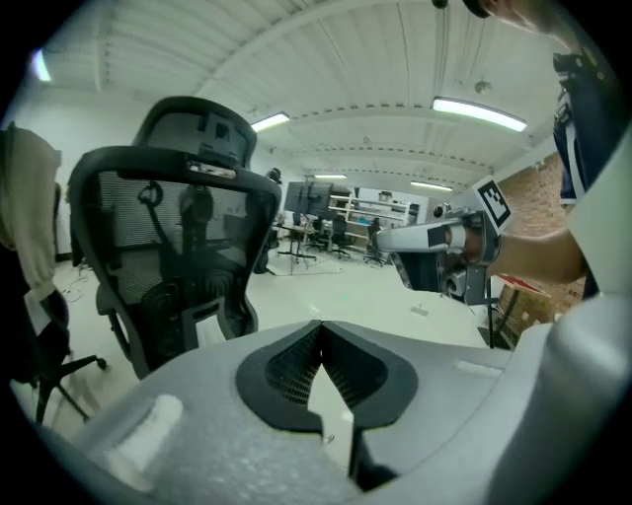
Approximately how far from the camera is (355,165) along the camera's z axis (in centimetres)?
437.6

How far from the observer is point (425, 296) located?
216.1cm

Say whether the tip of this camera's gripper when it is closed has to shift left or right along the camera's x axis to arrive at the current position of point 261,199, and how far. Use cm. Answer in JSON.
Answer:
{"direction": "left", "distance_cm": 16.9}

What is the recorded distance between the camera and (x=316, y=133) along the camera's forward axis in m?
2.920

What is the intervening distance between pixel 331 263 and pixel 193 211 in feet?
9.888

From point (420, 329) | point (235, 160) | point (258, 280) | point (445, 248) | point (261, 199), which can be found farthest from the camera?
point (258, 280)

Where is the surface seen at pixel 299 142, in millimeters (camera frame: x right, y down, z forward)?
(-492, -2825, 3453)

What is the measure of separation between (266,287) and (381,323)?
1379mm

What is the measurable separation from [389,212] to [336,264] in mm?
3044

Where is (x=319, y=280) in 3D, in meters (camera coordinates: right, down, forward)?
(0.019, 0.489, 2.237)

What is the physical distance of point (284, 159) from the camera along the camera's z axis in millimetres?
4319

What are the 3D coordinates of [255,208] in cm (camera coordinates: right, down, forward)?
(-17.8, -11.4, 39.7)

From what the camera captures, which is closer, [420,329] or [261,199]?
[261,199]

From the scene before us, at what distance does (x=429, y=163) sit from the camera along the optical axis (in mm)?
2745

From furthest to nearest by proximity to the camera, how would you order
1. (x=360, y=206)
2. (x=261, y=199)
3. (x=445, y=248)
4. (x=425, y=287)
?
(x=360, y=206) > (x=261, y=199) > (x=425, y=287) > (x=445, y=248)

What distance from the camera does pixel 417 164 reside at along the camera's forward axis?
3.172 metres

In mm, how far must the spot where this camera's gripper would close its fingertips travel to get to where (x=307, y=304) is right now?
1559

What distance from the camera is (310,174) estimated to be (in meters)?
5.367

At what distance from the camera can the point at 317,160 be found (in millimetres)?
4524

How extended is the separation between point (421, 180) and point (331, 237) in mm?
3384

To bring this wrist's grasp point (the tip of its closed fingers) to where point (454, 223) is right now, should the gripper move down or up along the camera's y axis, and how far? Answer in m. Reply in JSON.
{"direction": "up", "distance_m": 0.085}

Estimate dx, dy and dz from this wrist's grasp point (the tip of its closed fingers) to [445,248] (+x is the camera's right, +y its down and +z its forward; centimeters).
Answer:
(14.7, -5.4, 3.9)

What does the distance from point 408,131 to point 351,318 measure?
10.557 feet

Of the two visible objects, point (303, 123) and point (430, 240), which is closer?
point (430, 240)

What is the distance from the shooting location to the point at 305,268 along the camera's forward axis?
2.633 metres

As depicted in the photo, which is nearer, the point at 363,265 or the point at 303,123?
the point at 303,123

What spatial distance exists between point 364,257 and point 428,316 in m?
2.591
